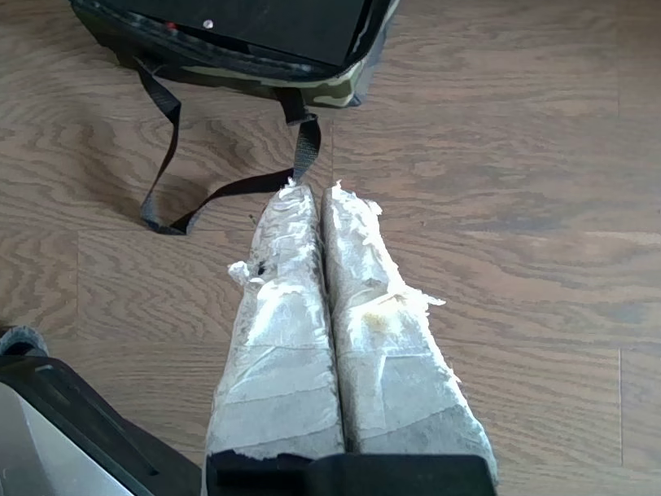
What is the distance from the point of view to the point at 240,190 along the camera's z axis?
57.6 cm

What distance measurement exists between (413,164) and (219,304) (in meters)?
0.27

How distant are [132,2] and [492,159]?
16.12 inches

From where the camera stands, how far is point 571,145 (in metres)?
0.61

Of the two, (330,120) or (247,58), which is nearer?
(247,58)

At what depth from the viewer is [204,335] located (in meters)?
0.58

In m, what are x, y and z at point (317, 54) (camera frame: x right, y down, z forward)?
(-0.013, -0.170, 0.457)

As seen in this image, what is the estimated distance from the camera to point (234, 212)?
1.930 feet

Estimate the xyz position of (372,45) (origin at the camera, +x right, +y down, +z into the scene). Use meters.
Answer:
(0.034, -0.171, 0.445)

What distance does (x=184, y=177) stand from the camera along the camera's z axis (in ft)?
1.93

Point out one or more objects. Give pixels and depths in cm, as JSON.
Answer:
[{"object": "strap", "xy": [172, 144], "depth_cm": 53.9}, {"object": "bag", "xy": [326, 89], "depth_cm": 48.4}]

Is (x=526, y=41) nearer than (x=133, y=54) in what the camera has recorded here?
No

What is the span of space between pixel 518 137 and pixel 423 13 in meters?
0.18

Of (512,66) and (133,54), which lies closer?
(133,54)

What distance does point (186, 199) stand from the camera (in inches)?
23.11

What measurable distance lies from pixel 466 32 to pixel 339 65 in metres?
0.23

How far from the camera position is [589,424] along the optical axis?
609 millimetres

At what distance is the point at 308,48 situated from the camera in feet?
1.50
